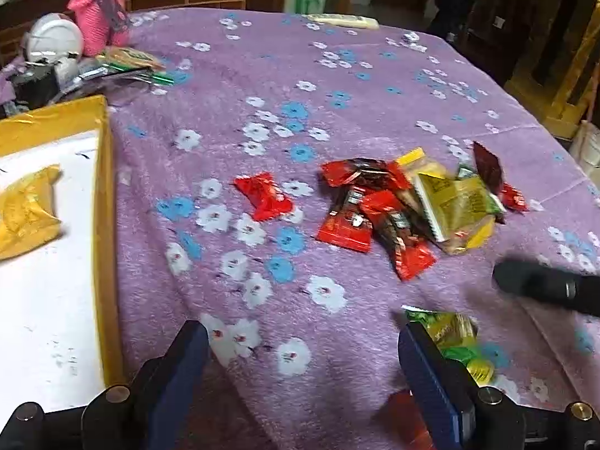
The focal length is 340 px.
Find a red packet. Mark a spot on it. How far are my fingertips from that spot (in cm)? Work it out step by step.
Where the fingertips would meet: at (302, 324), depth ≈ 13.1 cm
Red packet: at (260, 187), depth ≈ 23.5 cm
Forward = object depth − fingertip depth = 23.5 − 13.1 = 10.4 cm
Right of the fingertips ≈ -2.9 cm
Down from the fingertips ≈ -6.8 cm
Straight-line distance = √(forward² + right² + down²) = √(10.4² + (-2.9)² + (-6.8)²) = 12.8 cm
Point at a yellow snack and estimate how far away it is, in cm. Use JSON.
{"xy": [25, 222], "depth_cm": 16.4}
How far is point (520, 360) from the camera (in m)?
0.186
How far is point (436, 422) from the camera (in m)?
0.075
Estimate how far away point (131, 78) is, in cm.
30.8
